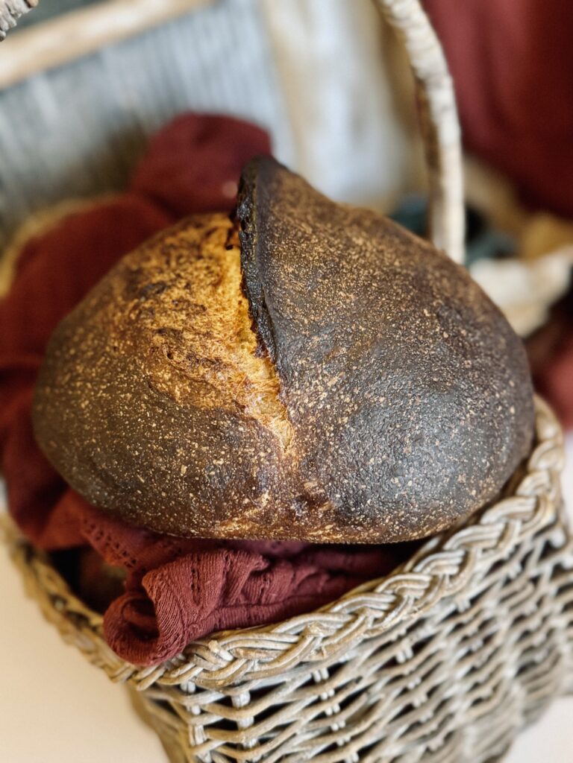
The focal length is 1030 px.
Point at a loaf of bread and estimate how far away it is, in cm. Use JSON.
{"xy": [286, 379], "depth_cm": 48.9}
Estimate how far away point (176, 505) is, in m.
0.50
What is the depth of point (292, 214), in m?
0.52
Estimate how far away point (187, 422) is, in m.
0.50
